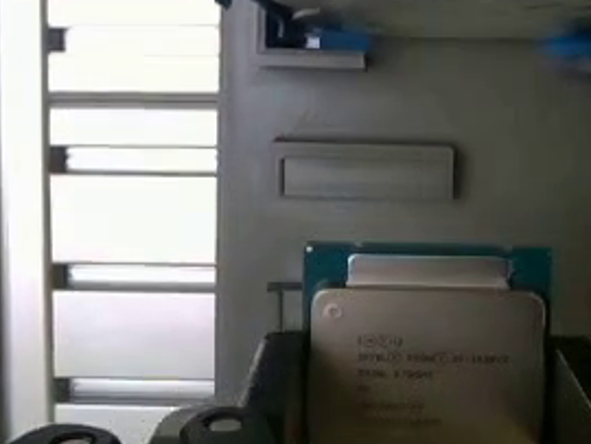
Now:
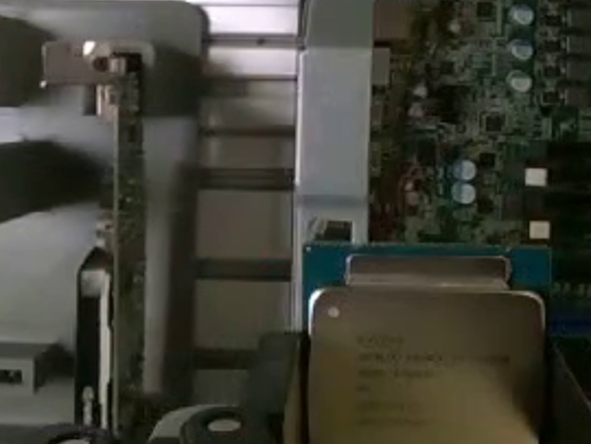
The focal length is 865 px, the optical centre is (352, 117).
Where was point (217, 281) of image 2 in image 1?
out of view
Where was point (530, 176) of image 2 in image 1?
out of view
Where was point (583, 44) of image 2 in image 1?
out of view
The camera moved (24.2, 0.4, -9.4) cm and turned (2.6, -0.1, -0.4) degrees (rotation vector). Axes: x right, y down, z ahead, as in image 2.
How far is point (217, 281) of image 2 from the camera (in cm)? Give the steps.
Same point in image 1: out of view, so can't triangulate
Estimated depth ~ 37.3 cm
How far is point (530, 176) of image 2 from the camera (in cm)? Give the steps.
Same point in image 1: out of view, so can't triangulate
Estimated depth ~ 33.3 cm
